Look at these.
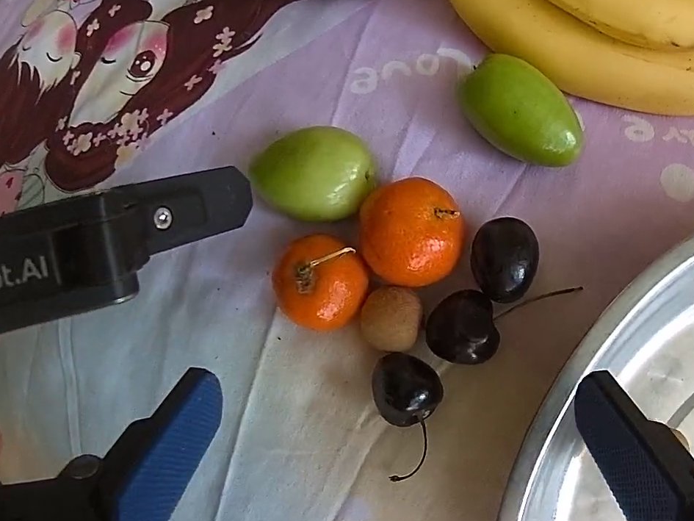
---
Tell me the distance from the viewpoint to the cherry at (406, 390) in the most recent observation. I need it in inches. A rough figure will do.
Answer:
Approximately 6 in.
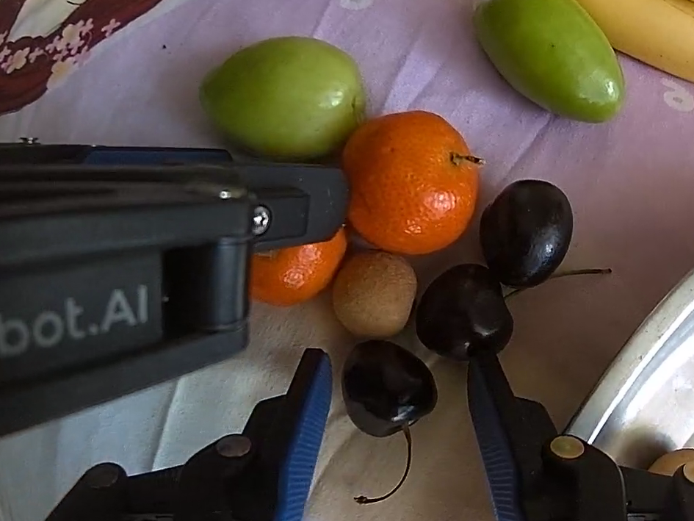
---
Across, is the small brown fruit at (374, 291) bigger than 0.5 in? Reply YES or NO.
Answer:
YES.
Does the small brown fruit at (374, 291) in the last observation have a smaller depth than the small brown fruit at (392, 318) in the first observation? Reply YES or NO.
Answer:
YES.
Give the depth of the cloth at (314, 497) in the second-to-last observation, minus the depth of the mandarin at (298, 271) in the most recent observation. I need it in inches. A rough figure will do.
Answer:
2 in.
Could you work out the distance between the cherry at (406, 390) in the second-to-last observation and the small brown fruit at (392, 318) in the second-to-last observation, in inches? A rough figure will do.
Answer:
Approximately 1 in.
